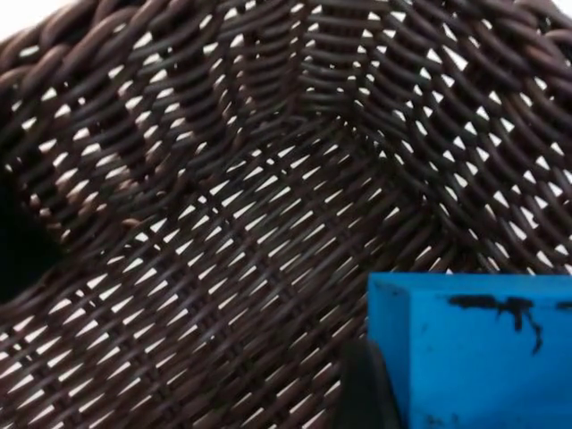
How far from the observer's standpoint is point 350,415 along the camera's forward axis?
0.080 m

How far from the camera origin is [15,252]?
0.134m

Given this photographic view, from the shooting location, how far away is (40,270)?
5.67 inches
